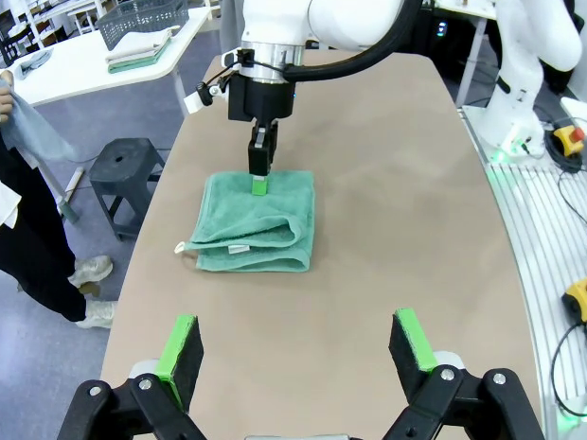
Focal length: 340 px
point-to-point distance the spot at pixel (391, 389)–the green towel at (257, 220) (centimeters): 29.3
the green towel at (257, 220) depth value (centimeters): 49.6
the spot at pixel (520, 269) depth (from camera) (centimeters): 59.9
